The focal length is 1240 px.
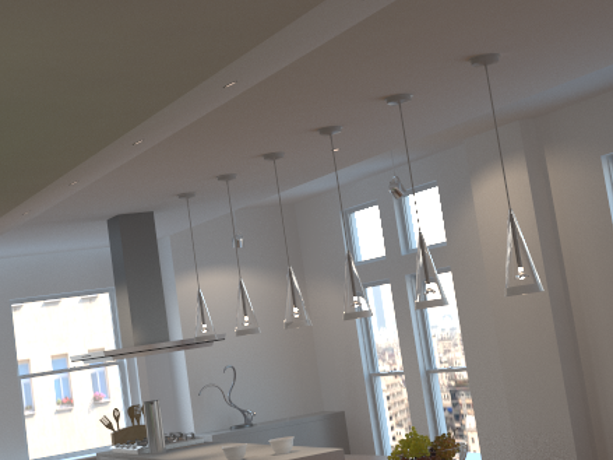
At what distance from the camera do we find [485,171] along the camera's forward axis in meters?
8.84

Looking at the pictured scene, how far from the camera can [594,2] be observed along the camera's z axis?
4401 mm

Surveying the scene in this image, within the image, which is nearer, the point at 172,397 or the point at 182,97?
the point at 182,97

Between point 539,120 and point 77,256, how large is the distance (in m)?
4.96

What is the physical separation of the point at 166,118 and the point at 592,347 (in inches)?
181

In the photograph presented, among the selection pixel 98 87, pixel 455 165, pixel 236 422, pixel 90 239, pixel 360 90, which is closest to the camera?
pixel 98 87

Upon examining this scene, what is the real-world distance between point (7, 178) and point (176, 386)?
22.8ft

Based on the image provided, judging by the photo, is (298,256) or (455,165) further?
(298,256)

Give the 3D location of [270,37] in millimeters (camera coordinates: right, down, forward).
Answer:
(-92, -490, 3122)

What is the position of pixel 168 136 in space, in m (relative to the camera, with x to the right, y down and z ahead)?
(-0.66, -0.45, 5.90)

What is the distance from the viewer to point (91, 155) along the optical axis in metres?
4.58

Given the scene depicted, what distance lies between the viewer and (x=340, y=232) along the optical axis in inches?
441

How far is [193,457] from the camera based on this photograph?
310 inches

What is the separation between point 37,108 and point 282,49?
2.50 feet

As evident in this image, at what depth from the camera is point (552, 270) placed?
8.38 metres

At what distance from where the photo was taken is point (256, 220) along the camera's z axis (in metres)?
11.8

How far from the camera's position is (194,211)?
9.58 meters

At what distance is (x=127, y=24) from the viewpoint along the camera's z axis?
2.80 m

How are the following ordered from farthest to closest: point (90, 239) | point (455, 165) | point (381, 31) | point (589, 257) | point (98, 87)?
1. point (90, 239)
2. point (455, 165)
3. point (589, 257)
4. point (381, 31)
5. point (98, 87)

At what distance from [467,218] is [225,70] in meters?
6.01

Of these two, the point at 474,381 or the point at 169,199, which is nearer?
the point at 169,199

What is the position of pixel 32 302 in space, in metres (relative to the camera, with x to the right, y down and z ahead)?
(-2.52, 0.66, 11.46)

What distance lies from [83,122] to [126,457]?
5.26 m
